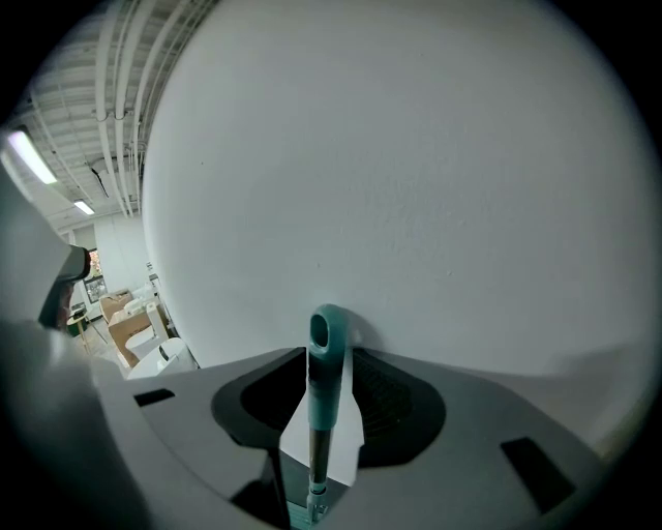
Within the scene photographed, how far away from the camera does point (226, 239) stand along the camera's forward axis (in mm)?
140

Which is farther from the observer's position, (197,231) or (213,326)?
(213,326)

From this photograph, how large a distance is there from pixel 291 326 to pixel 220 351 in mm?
248

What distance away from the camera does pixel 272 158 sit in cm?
9.0

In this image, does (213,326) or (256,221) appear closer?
(256,221)

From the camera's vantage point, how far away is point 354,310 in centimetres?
9.0

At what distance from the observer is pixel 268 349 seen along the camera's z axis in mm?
149

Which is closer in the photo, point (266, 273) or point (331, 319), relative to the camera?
point (331, 319)

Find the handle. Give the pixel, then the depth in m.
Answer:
(324, 362), 0.095 m

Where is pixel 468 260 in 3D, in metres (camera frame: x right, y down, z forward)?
(0.061, -0.003, 0.056)

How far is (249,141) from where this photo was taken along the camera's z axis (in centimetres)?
9.6

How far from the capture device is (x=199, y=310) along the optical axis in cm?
24.7

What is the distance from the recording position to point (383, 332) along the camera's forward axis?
0.277ft

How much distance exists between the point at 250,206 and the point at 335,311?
0.101 meters

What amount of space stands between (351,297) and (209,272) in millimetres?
196

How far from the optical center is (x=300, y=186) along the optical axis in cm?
8.6

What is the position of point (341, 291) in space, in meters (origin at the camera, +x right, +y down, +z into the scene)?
(0.007, 0.014, 0.091)

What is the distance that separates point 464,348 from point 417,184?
0.087 m
